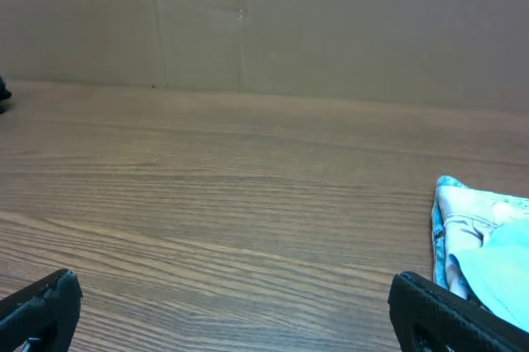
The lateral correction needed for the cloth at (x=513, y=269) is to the right.
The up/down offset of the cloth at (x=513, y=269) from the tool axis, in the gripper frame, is 4 inches down.
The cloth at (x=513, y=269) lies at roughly 9 inches from the camera.
